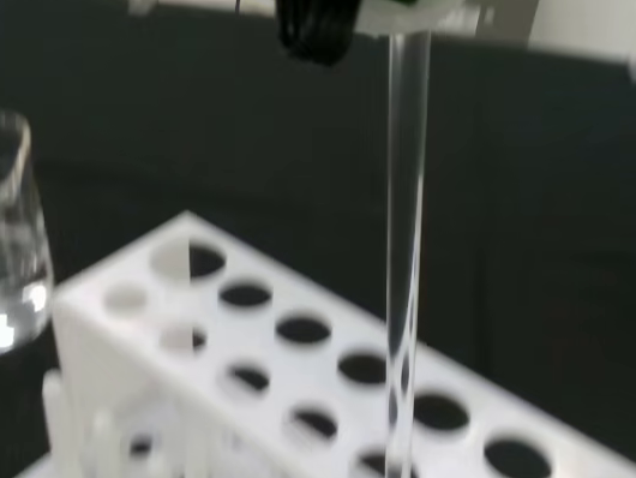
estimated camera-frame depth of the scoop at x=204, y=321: not visible
